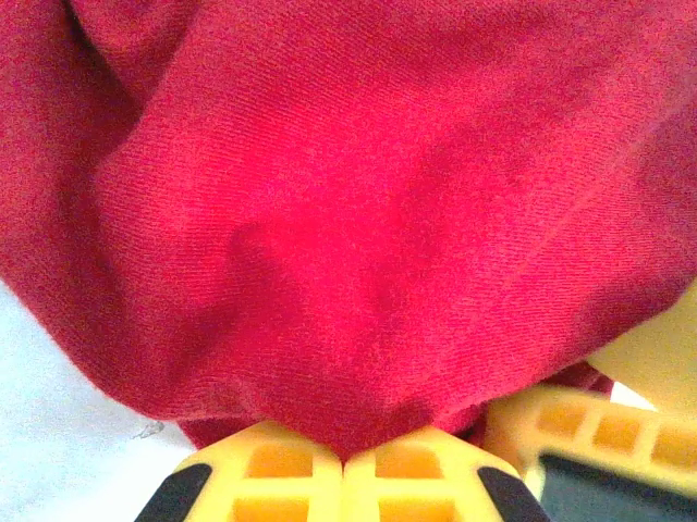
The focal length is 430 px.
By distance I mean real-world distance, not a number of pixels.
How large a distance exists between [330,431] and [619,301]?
0.207 feet

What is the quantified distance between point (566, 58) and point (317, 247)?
0.198 feet

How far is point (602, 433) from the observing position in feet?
0.288

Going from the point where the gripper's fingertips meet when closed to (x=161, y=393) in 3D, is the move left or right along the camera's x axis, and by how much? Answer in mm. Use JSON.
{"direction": "left", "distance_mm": 35}

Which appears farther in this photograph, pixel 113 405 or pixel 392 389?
pixel 113 405

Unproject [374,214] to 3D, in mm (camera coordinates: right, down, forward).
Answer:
(6, -10, 84)

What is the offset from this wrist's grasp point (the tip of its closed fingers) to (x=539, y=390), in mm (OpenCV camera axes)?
(45, -5, 5)

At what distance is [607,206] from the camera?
0.274ft

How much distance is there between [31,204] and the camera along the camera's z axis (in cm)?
8.0

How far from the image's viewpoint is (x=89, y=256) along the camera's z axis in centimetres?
8.2

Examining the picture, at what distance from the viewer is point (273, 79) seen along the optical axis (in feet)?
0.253

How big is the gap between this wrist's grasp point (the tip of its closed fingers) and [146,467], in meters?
0.054

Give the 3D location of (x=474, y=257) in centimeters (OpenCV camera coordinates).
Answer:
(2.3, -0.1, 7.5)

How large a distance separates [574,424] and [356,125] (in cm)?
7.7

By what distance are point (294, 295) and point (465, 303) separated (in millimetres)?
30

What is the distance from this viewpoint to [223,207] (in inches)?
3.20

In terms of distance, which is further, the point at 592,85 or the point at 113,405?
the point at 113,405

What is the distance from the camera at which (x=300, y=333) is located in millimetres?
74

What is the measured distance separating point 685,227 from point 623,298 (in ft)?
0.064

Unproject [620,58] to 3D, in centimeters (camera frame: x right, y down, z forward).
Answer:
(5.3, -4.0, 8.1)

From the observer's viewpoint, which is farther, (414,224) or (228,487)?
(414,224)

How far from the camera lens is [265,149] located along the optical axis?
8.1cm

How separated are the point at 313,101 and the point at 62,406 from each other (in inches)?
3.56

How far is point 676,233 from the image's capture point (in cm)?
8.6

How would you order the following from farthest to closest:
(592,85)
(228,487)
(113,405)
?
(113,405), (592,85), (228,487)

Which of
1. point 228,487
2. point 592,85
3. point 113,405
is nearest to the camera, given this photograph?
point 228,487
